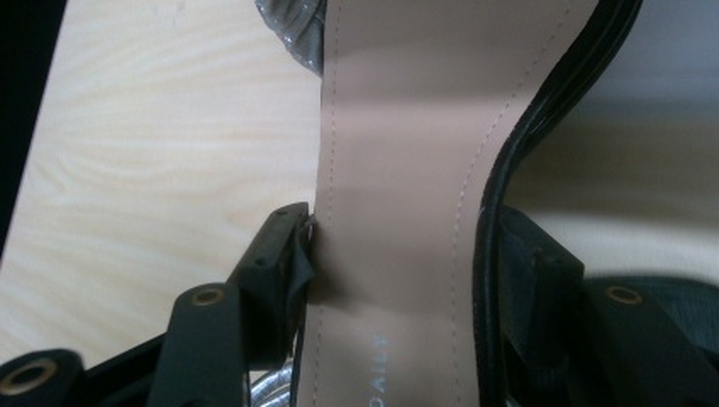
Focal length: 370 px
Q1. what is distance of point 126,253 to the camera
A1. around 0.263 meters

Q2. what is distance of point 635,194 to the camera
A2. around 0.131 meters

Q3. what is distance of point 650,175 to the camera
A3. around 0.130 meters

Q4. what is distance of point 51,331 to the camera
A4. around 0.287 meters

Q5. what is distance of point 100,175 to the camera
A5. around 0.297 meters

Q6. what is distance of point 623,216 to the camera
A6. around 0.132 meters

